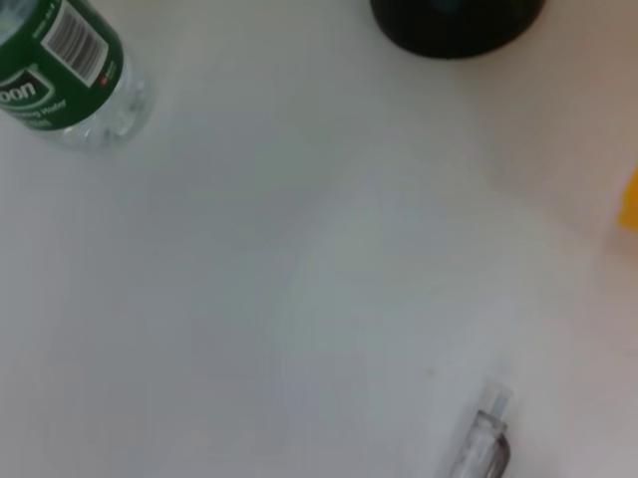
<question>Report the depth value at the bottle at pixel column 60, row 70.
(A) 236 millimetres
(B) 134 millimetres</question>
<answer>A</answer>
<question>In this picture, how far from the camera is the spot at column 546, row 145?
(A) 243 millimetres
(B) 119 millimetres</question>
<answer>A</answer>
<question>What is the distance between the camera and the spot at column 468, row 221?
(A) 240 millimetres
(B) 124 millimetres</question>
<answer>A</answer>
